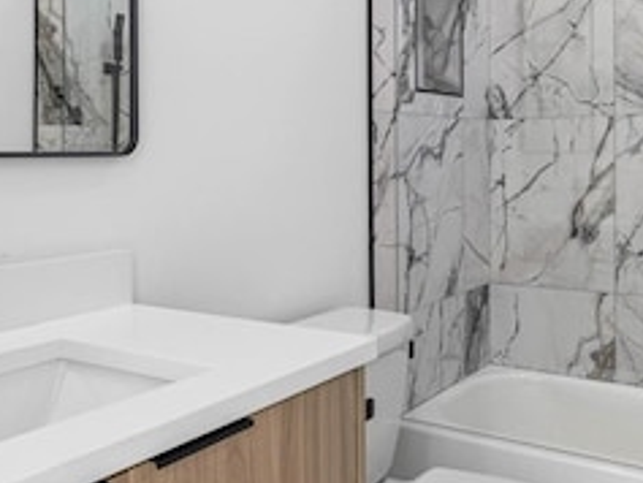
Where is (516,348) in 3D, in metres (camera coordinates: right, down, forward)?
(0.62, 0.33, 2.76)

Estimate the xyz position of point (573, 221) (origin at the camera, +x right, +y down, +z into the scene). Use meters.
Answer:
(0.77, -0.07, 2.62)

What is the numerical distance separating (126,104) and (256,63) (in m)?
0.43

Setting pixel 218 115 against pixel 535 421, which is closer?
pixel 218 115

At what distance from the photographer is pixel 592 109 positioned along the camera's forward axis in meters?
2.53

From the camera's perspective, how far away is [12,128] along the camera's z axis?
131 cm

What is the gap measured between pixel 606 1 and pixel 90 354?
188 centimetres

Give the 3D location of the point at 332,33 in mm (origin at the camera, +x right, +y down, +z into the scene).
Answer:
(27, -522, 2096)

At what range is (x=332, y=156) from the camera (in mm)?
2128

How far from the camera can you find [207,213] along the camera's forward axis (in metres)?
1.71

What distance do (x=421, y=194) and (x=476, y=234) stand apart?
1.12 ft

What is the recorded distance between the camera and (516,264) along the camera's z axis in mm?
2751

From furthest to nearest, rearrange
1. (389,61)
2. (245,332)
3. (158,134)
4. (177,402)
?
(389,61), (158,134), (245,332), (177,402)

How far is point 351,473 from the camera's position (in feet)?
4.06

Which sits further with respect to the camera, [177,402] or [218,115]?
[218,115]

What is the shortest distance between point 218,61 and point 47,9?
0.44 m

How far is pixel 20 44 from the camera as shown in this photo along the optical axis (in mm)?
1314

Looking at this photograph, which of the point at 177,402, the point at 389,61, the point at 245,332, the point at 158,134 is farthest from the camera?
the point at 389,61

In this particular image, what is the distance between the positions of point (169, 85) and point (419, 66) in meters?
1.08

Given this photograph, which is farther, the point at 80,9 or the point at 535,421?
the point at 535,421

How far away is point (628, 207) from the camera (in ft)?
8.16

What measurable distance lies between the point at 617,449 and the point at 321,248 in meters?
1.04

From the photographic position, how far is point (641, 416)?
2.46m
